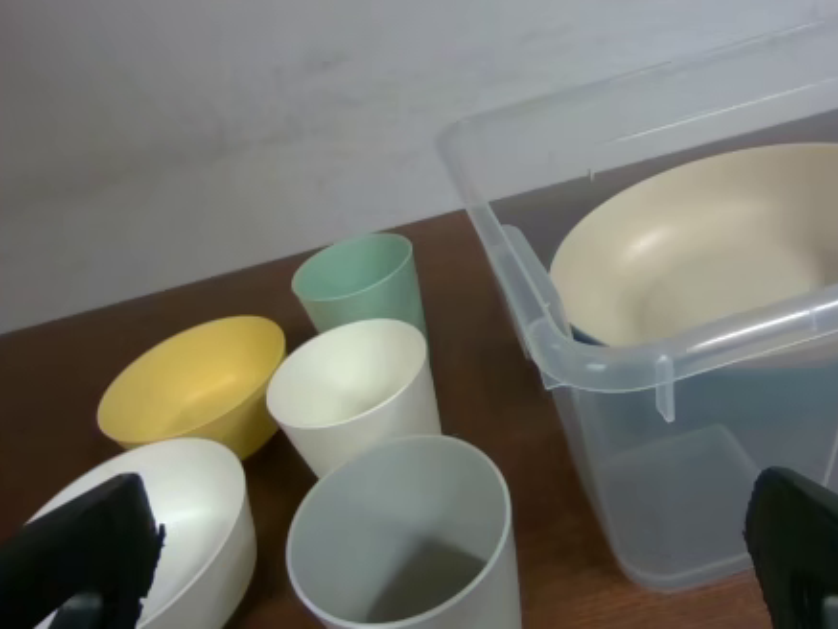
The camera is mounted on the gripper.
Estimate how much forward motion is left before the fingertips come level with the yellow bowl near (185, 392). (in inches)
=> I'd say 11.1 in.
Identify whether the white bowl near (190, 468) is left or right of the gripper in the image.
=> I'm going with left.
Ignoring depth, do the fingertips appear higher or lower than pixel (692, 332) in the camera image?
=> In the camera image, the fingertips appear lower than pixel (692, 332).
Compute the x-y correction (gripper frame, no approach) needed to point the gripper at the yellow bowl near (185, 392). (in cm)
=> Go 19.0 cm left and 18.3 cm down.
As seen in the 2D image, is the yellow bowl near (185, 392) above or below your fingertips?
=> In the 2D image, the yellow bowl near (185, 392) is above the fingertips.
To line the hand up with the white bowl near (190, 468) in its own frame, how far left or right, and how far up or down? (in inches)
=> It's 5.5 in left and 6.2 in down in the gripper's frame.
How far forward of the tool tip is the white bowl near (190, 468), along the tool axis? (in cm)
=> Roughly 18.0 cm.
